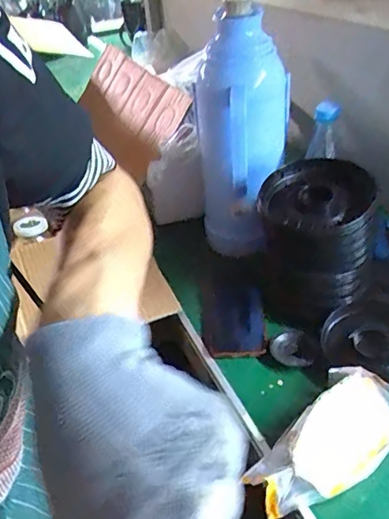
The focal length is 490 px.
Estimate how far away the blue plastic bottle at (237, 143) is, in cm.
70.8
